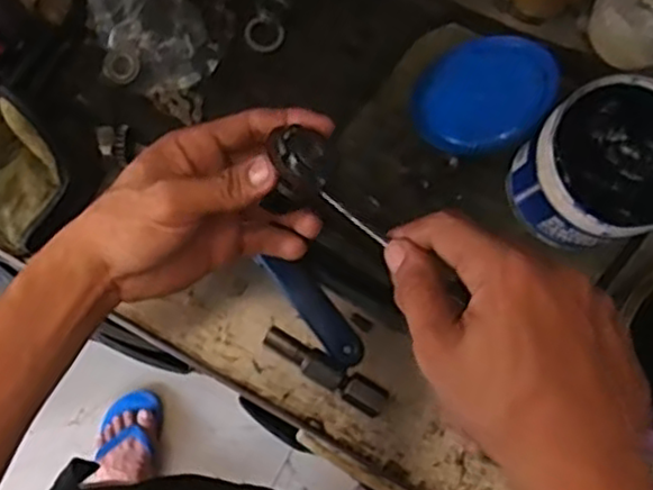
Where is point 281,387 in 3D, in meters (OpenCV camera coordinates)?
(-0.032, 0.100, 0.527)

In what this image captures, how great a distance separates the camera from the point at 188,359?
533 mm

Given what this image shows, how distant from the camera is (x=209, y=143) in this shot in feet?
1.407

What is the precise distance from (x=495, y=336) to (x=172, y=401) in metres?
1.092

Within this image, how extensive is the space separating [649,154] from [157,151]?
1.106 feet

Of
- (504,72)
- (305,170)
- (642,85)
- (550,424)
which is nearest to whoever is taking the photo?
(550,424)

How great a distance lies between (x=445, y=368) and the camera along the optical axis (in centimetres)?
32.5

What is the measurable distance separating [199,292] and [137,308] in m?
0.045

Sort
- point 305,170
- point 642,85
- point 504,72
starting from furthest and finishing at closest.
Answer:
point 504,72 → point 642,85 → point 305,170

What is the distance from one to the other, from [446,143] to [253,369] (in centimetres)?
21.5

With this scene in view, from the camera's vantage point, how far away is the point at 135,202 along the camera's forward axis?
0.401 meters

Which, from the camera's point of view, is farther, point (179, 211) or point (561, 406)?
point (179, 211)

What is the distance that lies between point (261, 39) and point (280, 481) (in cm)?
95.1

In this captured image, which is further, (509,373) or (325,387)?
(325,387)

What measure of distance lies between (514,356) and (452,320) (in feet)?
0.126

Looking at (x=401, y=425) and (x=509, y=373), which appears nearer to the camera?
(x=509, y=373)

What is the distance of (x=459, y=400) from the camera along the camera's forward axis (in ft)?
1.042

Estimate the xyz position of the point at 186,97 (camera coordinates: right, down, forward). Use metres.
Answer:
(-0.105, -0.110, 0.557)

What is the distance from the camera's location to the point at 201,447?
1.300 metres

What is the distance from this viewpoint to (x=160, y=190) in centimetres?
39.7

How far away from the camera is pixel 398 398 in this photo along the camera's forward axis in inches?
20.94

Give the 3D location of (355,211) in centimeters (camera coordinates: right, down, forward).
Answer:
(2.1, -2.4, 54.2)

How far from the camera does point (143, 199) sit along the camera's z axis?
1.311 feet
